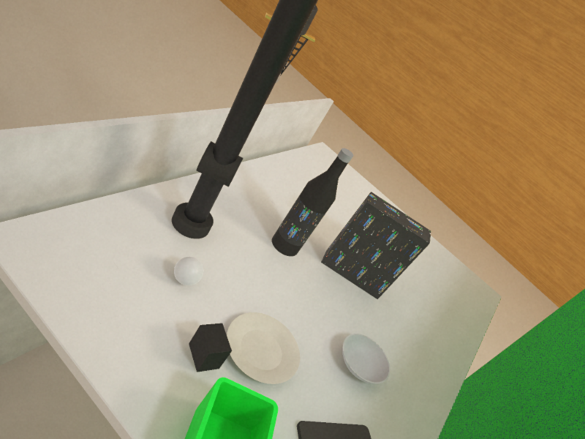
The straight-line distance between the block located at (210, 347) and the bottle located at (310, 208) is 408 millimeters.
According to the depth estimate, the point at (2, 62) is 2219 millimeters from the camera.
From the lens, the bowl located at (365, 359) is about 980 millimeters away.
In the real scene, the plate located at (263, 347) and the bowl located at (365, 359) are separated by 248 millimeters, point to point.
